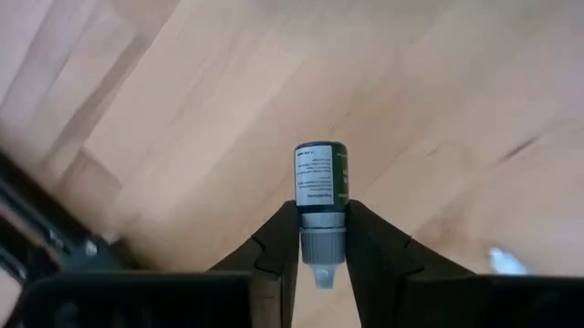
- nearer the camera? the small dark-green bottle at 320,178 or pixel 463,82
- the small dark-green bottle at 320,178
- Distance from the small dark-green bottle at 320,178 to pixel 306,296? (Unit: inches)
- roughly 6.8 inches
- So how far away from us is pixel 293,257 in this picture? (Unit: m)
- roughly 0.085 meters
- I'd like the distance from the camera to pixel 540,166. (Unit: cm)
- roughly 18.8 centimeters
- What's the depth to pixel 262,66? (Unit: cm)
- roughly 20.5 centimeters
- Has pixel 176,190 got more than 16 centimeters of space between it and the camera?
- yep
